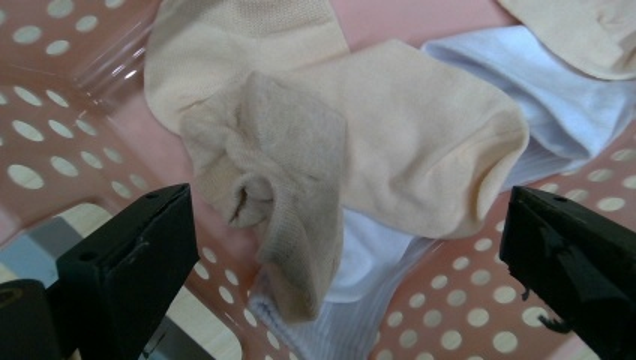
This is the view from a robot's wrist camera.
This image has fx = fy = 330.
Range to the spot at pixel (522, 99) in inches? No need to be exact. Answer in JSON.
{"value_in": 6}
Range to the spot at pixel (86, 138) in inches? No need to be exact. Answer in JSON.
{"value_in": 5}
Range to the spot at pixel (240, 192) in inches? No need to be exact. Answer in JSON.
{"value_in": 5}
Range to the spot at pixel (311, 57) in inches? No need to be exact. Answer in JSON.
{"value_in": 6}
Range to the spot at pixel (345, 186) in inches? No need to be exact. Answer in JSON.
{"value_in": 6}
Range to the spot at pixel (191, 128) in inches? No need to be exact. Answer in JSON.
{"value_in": 6}
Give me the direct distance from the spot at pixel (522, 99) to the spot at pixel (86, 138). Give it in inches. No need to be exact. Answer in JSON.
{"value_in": 7}
